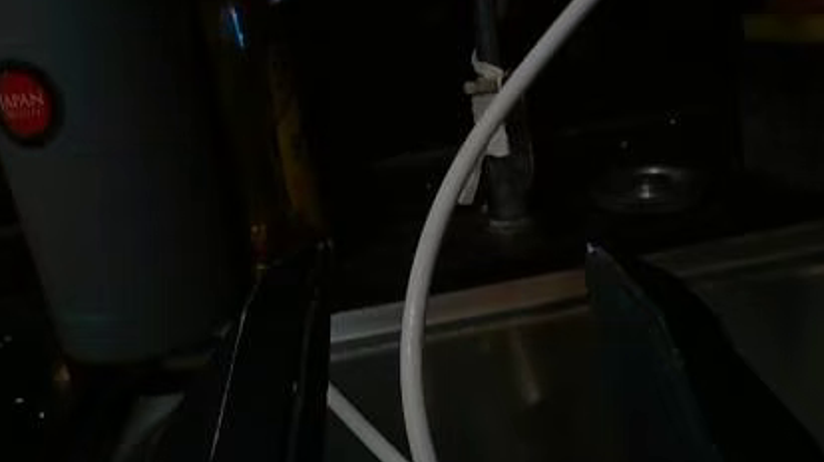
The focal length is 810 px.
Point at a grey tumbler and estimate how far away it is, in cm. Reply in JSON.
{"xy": [82, 38], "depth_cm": 42.9}
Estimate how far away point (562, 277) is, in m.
0.514
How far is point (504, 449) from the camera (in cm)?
51.5
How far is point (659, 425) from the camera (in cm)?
8.0
